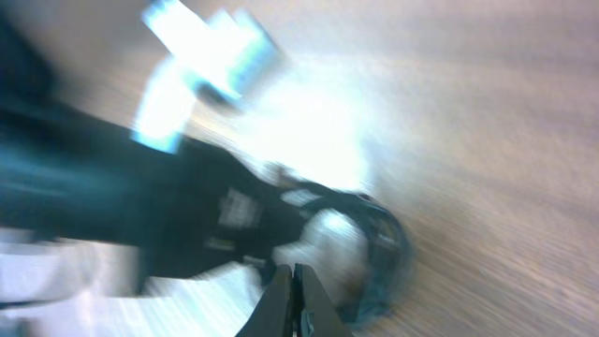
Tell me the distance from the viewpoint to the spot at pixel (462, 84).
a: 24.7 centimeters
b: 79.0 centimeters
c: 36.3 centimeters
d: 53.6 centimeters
a

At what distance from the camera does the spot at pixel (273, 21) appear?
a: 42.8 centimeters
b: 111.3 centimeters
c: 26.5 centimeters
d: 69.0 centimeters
a

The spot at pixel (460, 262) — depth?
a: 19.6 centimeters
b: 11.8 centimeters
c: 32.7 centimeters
a

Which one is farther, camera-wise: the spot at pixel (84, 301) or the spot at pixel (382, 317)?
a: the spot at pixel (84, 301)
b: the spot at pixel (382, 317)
a

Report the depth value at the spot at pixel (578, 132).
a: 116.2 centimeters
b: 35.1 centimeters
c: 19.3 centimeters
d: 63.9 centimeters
c

